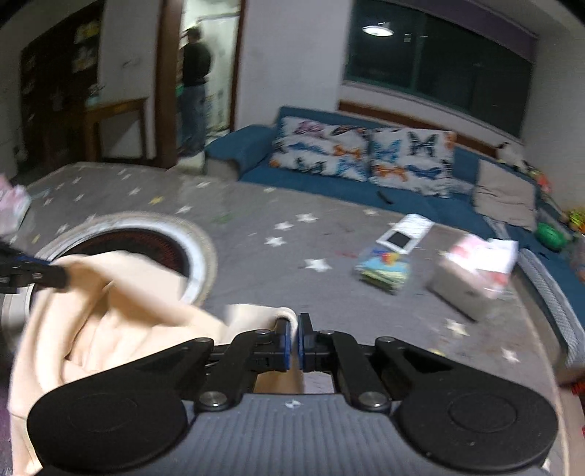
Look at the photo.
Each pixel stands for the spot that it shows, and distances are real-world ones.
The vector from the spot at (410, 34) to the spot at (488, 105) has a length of 1.06m.
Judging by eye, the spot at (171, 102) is 2.12m from the camera.
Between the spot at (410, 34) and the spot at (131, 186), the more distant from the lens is the spot at (410, 34).
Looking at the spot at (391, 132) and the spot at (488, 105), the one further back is the spot at (488, 105).
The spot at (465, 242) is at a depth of 0.33m.
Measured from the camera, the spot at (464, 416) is 0.04m away.
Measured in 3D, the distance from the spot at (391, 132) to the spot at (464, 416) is 1.91m.
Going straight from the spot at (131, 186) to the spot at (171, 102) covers 2.22m.
